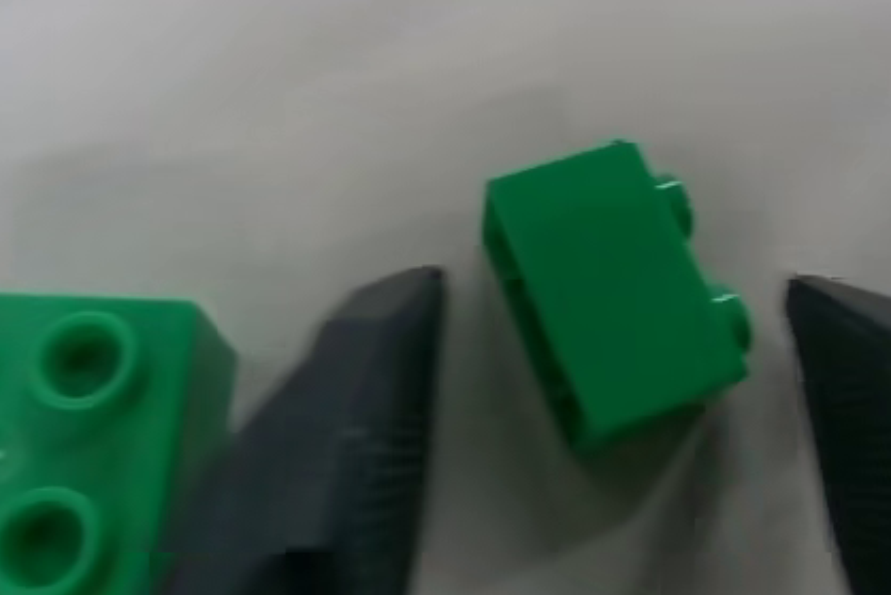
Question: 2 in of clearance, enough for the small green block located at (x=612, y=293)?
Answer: Yes

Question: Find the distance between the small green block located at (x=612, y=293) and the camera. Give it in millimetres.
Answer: 93 mm

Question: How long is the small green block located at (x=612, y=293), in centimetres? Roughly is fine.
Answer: 3 cm

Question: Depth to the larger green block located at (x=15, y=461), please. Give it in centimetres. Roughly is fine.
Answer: 8 cm

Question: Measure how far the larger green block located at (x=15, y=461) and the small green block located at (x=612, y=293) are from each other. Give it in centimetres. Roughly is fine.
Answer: 6 cm

